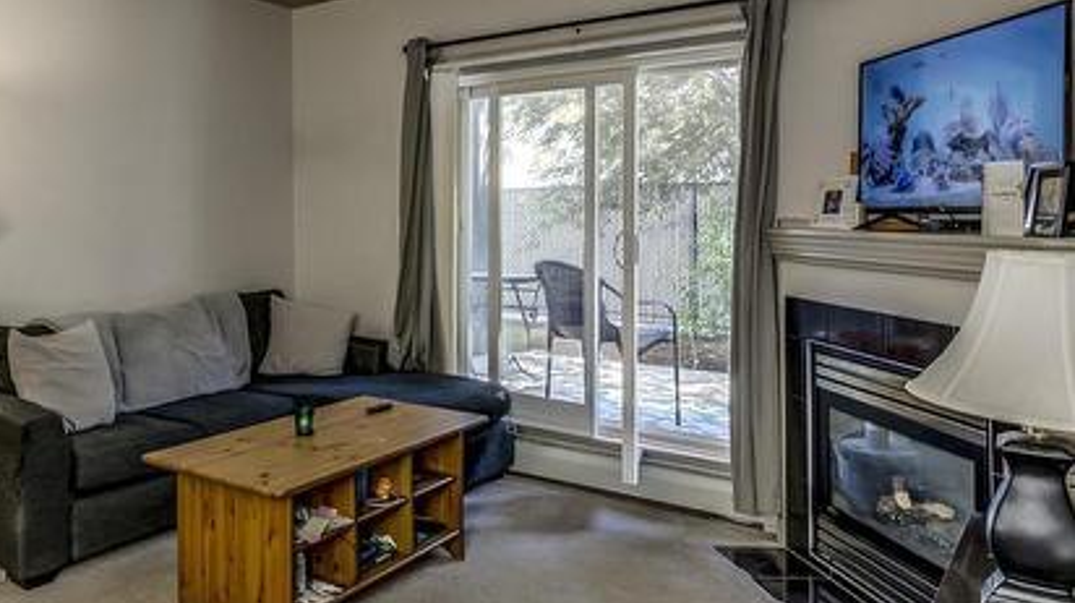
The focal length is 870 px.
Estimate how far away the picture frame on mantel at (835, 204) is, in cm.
325.6
